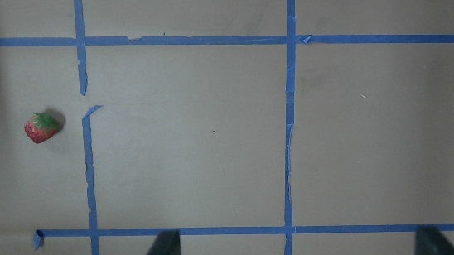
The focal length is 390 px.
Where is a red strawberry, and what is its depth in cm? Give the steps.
Position in the image: (41, 127)
Opposite edges: (31, 117), (51, 136)
Size in pixels = sqrt((51 - 31)**2 + (136 - 117)**2) = 28 px
Physical size ~ 3.0 cm
Distance = focal length * physical size / size in pixels = 390 * 3.0 / 28 = 41.8 cm
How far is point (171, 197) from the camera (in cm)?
48.0
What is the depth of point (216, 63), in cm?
45.3
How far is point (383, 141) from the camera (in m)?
0.47
